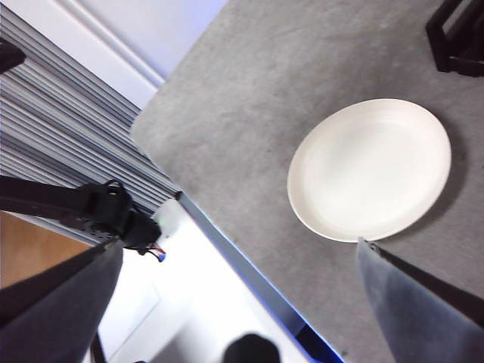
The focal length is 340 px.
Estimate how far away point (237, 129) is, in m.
0.638
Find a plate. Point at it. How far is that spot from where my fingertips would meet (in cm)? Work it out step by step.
Where the fingertips would meet: at (247, 246), depth ≈ 13.4 cm
Plate: at (368, 172), depth ≈ 43.8 cm
Ahead = object depth − fingertip depth = 43.8 − 13.4 = 30.4 cm
Right of the fingertips ≈ 15.5 cm
Down from the fingertips ≈ -3.7 cm
Straight-line distance = √(ahead² + right² + down²) = √(30.4² + 15.5² + (-3.7)²) = 34.3 cm
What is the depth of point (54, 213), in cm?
48.5
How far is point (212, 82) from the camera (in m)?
0.761
